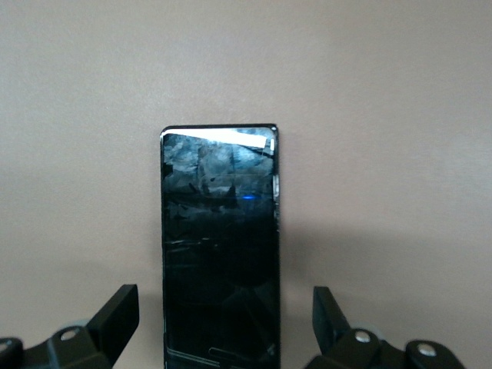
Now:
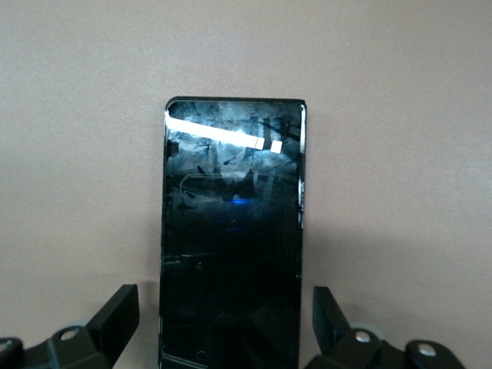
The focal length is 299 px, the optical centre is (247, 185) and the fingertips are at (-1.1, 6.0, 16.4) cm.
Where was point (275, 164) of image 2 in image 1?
[253, 178]
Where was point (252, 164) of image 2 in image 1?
[234, 179]
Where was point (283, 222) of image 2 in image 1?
[262, 227]
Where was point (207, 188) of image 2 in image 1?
[198, 201]
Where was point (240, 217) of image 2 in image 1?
[226, 224]
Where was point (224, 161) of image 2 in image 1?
[210, 178]
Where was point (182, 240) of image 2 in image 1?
[179, 245]
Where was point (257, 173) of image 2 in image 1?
[238, 187]
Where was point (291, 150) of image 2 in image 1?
[266, 166]
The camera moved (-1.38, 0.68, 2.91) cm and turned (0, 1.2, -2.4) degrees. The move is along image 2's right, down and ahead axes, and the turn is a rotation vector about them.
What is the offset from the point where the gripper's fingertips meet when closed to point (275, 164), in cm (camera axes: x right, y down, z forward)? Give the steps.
In image 1: (253, 178)
Lens distortion: small
Corrected for the turn = (253, 178) rotated by (0, -1.2, 2.4) degrees = (247, 178)
Parallax in x = 247 - 275 = -28 px
Pixels from centre = 247 - 247 = 0 px
Depth = (focal length * move right - pixels from centre * move ahead) / parallax = (299 * (-1.38) - 0 * 2.91) / (-28) = (-412.62 - 0) / (-28) = -412.62 / (-28) = 14.7 cm
Right of the camera = (x - centre x) * depth / focal length = (275 - 247) * 14.7 / 299 = 1.4 cm
Down from the camera = (y - centre y) * depth / focal length = (164 - 185) * 14.7 / 299 = -1.0 cm
Offset = (right, down, depth) - fingertips = (1.4, -1.0, 14.7) - (-1.1, 6.0, 16.4) = (2.5, -7.0, -1.7) cm
Would the fingertips close on that exact spot? no
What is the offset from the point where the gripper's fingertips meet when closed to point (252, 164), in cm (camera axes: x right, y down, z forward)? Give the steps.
In image 1: (234, 179)
Lens distortion: small
Corrected for the turn = (234, 179) rotated by (0, -1.2, 2.4) degrees = (228, 178)
Parallax in x = 228 - 252 = -24 px
Pixels from centre = 228 - 247 = -19 px
Depth = (focal length * move right - pixels from centre * move ahead) / parallax = (299 * (-1.38) - (-19) * 2.91) / (-24) = (-412.62 - (-55.29)) / (-24) = -357.33 / (-24) = 14.9 cm
Right of the camera = (x - centre x) * depth / focal length = (252 - 247) * 14.9 / 299 = 0.2 cm
Down from the camera = (y - centre y) * depth / focal length = (164 - 185) * 14.9 / 299 = -1.0 cm
Offset = (right, down, depth) - fingertips = (0.2, -1.0, 14.9) - (-1.1, 6.0, 16.4) = (1.3, -7.0, -1.5) cm
Would the fingertips close on that exact spot? no
